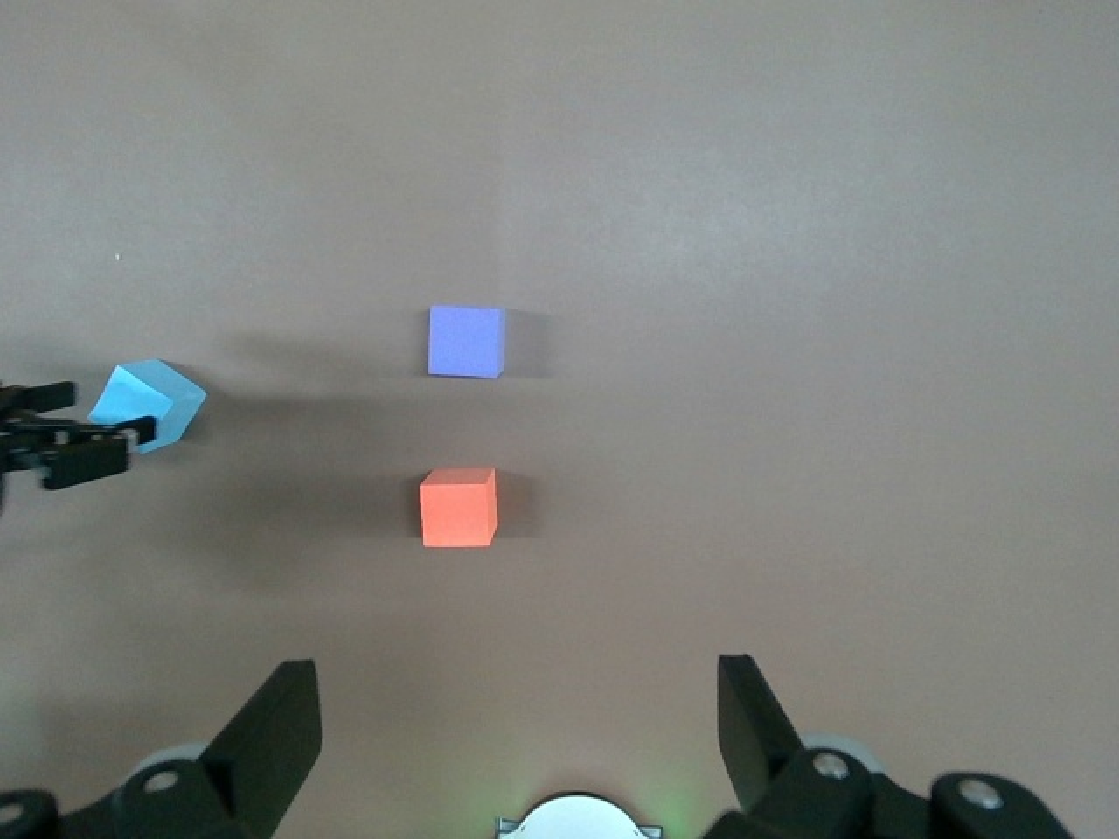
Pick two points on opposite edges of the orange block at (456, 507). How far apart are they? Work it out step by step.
Actual size ≈ 6.8 cm
Edges: (422, 507), (495, 507)
Apparent size = 495 - 422 = 73 px
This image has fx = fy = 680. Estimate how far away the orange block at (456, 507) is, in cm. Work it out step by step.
Depth = focal length × actual size / apparent size = 680 × 6.8 / 73 = 63.3 cm
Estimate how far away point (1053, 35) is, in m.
0.579
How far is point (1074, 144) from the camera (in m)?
0.595
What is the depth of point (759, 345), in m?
0.642
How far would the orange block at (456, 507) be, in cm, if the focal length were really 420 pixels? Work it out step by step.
Depth = focal length × actual size / apparent size = 420 × 6.8 / 73 = 39.1 cm
